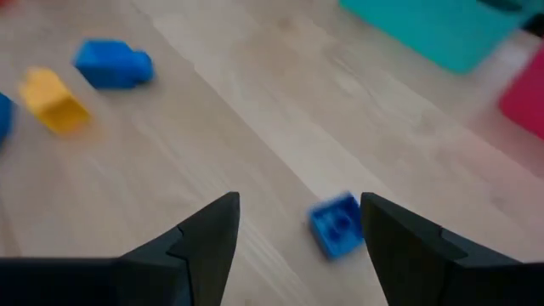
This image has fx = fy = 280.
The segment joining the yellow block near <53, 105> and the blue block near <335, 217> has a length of 234 millimeters.
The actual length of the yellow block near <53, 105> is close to 59 millimeters.
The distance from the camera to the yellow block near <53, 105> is 220 millimeters.
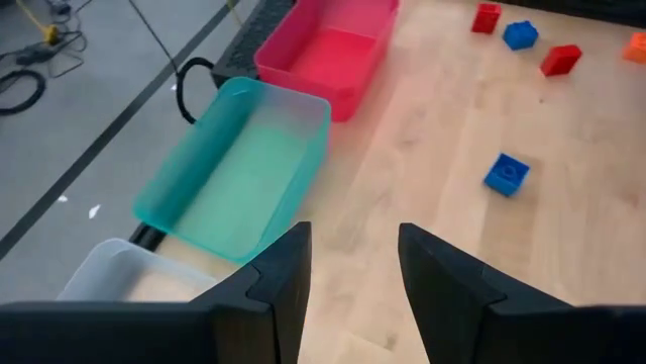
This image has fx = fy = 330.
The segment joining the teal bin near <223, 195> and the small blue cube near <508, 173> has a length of 306 millimeters.
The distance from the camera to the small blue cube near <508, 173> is 340 millimeters.
